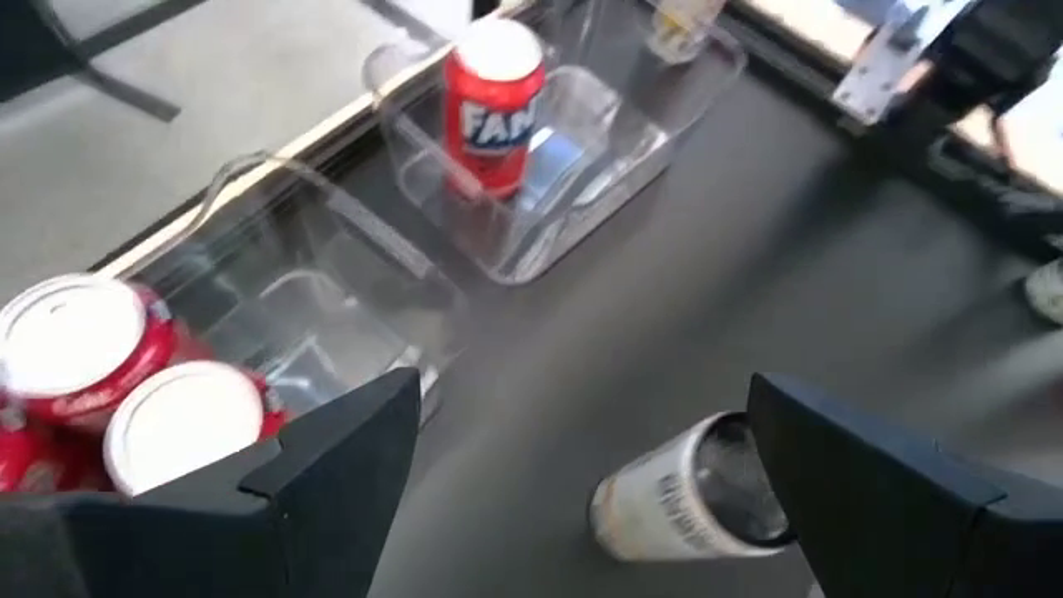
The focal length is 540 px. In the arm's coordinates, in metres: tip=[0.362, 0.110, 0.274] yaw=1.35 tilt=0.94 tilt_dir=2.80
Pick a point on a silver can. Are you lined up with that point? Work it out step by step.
Silver can: pixel (685, 507)
Spot straight below the gripper: (482, 567)
Error right in the picture ≈ 0.070 m
Error up in the picture ≈ 0.005 m
Picture right, in the arm's axes = (cos(yaw), sin(yaw)) = (cos(1.35), sin(1.35)) = (0.219, 0.976)
Picture up, in the arm's axes = (-sin(yaw), cos(yaw)) = (-0.976, 0.219)
Move = error right · picture right + error up · picture up = 0.070 · (0.219, 0.976) + 0.005 · (-0.976, 0.219) = (0.010, 0.069) m
Target = tip + move = (0.362, 0.110) + (0.010, 0.069) = (0.372, 0.179) m
Distance to move = √(0.010² + 0.069²) = 0.070 m
Lined up (within 0.02 m)? 0.070 ≥ 0.02, so no
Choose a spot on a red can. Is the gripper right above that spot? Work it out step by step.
Red can: pixel (492, 68)
Spot straight below the gripper: (482, 567)
Error right in the picture ≈ -0.022 m
Error up in the picture ≈ 0.262 m
Picture right, in the arm's axes = (cos(yaw), sin(yaw)) = (cos(1.35), sin(1.35)) = (0.219, 0.976)
Picture up, in the arm's axes = (-sin(yaw), cos(yaw)) = (-0.976, 0.219)
Move = error right · picture right + error up · picture up = -0.022 · (0.219, 0.976) + 0.262 · (-0.976, 0.219) = (-0.261, 0.036) m
Target = tip + move = (0.362, 0.110) + (-0.261, 0.036) = (0.101, 0.146) m
Distance to move = √((-0.261)² + 0.036²) = 0.263 m
Lined up (within 0.02 m)? 0.263 ≥ 0.02, so no
